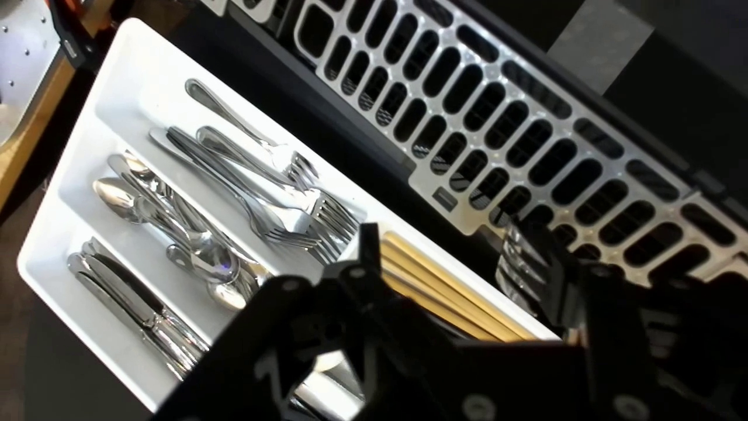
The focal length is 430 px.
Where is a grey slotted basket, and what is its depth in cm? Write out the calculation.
Pixel: (512, 149)
Edges: (458, 228), (563, 89)
Size in the image = √((563 - 458)² + (228 - 89)²) = 174 px
Actual size ≈ 7.7 cm
Depth = focal length × actual size / size in the image = 430 × 7.7 / 174 = 19.0 cm
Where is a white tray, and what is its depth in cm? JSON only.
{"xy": [138, 101], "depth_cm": 41.4}
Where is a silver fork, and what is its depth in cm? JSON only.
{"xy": [289, 162], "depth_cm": 37.1}
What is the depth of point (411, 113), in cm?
20.4
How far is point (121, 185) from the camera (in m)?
0.418
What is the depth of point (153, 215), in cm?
42.0
